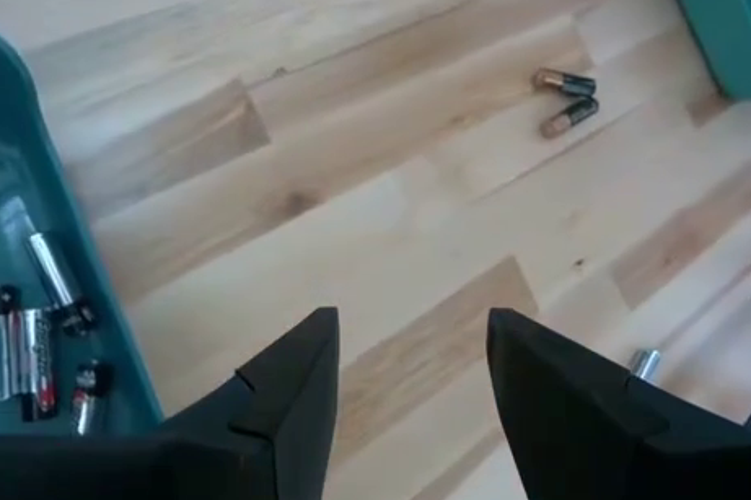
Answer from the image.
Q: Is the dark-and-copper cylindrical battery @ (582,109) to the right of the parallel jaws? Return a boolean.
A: true
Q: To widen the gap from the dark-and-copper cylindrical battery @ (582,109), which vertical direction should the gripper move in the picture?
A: down
